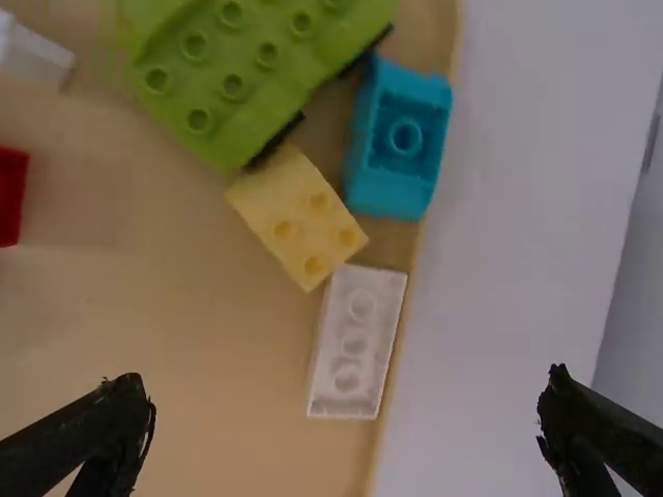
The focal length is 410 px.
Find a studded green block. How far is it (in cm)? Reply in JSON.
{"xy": [224, 78], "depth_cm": 13.0}
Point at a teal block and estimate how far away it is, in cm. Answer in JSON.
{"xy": [398, 141], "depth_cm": 15.5}
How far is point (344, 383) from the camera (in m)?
0.170
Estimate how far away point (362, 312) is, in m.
0.167
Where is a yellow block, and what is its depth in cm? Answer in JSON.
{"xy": [296, 217], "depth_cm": 14.5}
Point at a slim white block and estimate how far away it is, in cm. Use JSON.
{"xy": [356, 343], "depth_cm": 16.9}
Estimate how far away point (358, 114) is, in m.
0.159
